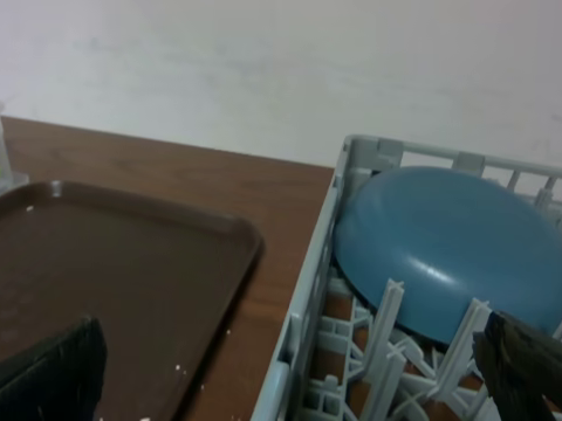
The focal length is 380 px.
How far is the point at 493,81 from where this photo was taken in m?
0.505

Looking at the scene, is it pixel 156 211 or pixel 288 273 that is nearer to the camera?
pixel 288 273

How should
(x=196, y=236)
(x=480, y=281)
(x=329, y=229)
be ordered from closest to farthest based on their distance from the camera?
(x=480, y=281), (x=329, y=229), (x=196, y=236)

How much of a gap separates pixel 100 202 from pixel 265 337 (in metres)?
0.271

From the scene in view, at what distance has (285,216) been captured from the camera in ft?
1.519

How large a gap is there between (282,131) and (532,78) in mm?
348

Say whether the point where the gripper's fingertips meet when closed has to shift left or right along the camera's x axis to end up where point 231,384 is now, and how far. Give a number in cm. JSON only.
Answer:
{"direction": "left", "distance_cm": 3.6}

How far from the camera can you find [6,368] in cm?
7.3

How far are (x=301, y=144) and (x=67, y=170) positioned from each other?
0.337 meters

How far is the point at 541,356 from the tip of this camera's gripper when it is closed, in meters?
0.054

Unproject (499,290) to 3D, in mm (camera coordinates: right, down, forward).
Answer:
(145, 53, 248)

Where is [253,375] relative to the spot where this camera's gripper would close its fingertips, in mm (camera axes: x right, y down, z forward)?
(-21, 85, 178)

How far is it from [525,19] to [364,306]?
424 millimetres

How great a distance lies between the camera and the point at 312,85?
0.548m

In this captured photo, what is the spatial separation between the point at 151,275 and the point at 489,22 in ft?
1.650

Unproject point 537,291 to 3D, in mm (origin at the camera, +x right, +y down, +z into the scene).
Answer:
(174, 55, 254)

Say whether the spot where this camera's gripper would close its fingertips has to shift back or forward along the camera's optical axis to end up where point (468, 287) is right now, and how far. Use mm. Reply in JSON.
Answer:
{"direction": "forward", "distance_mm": 154}

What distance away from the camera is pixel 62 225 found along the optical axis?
1.337 ft

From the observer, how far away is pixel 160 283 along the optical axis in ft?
1.132

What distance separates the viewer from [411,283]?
10.26 inches

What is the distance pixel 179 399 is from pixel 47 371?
0.625 ft

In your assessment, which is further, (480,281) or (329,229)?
(329,229)

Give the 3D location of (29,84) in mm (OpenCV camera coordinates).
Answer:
(-419, -210, 632)

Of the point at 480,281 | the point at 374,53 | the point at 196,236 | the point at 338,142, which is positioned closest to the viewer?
the point at 480,281

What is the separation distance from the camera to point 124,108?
620 millimetres

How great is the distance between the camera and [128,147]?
0.600m

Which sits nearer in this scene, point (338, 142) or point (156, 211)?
point (156, 211)
